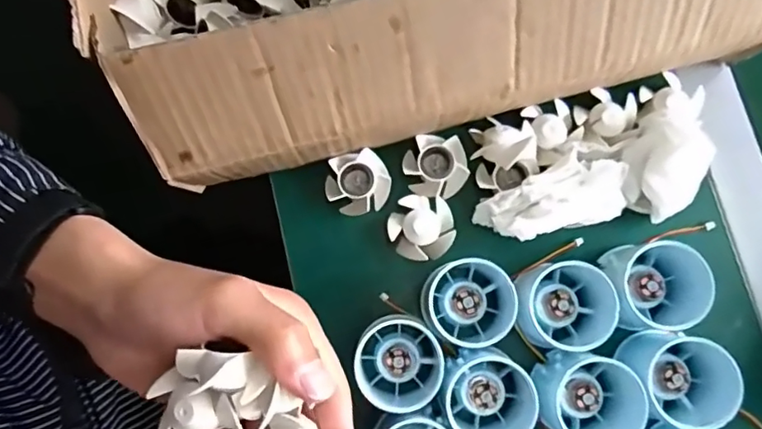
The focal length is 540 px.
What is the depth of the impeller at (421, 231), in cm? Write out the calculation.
Opposite edges: (387, 231), (456, 231)
True size ≈ 4.6 cm
Size in the image = 456 - 387 = 69 px
Distance from the camera = focal length × true size / size in the image = 540 × 4.6 / 69 = 36.0 cm
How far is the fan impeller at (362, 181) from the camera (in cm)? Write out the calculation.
Opposite edges: (362, 148), (362, 214)
True size ≈ 4.5 cm
Size in the image = 214 - 148 = 66 px
Distance from the camera = focal length × true size / size in the image = 540 × 4.5 / 66 = 36.8 cm
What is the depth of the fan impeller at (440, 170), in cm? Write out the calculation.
Opposite edges: (401, 167), (467, 167)
True size ≈ 4.5 cm
Size in the image = 467 - 401 = 66 px
Distance from the camera = focal length × true size / size in the image = 540 × 4.5 / 66 = 36.8 cm
